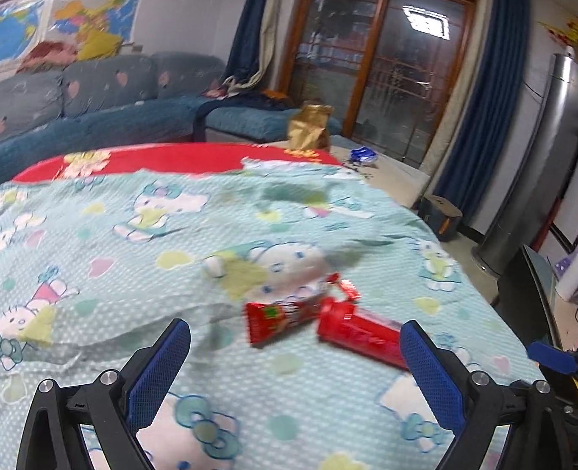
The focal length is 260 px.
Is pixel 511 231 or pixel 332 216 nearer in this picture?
pixel 332 216

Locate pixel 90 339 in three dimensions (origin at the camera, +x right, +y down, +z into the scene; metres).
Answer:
(-0.142, 0.071, 0.133)

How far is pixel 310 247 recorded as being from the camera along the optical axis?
0.246m

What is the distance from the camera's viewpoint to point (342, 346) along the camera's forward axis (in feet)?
0.639

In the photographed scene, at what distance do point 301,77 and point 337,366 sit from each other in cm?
291.0

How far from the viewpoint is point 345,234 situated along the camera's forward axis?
11.24 inches

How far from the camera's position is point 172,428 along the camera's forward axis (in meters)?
0.112

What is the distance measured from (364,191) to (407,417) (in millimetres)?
375

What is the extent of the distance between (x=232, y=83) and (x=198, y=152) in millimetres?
2188

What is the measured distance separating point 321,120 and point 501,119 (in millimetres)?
1560

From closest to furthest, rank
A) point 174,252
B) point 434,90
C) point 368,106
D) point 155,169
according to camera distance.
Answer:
point 174,252 < point 155,169 < point 434,90 < point 368,106

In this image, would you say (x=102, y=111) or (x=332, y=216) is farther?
(x=102, y=111)

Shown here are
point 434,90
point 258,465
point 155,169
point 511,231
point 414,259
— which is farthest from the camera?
point 434,90

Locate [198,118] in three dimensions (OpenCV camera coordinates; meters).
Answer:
(-0.720, -0.930, 1.844)

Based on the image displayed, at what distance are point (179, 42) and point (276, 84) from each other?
1.307 m

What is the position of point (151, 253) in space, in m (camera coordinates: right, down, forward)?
(-0.135, 0.016, 0.229)

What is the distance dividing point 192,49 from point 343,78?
5.966ft

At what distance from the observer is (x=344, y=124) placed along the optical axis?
2.334 metres

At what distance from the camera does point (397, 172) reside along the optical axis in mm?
1296

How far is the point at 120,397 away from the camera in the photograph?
5.5 centimetres

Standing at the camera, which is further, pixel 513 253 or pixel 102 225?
pixel 513 253

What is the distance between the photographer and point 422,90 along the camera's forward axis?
6.157ft

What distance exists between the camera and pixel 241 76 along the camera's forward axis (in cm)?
219.4
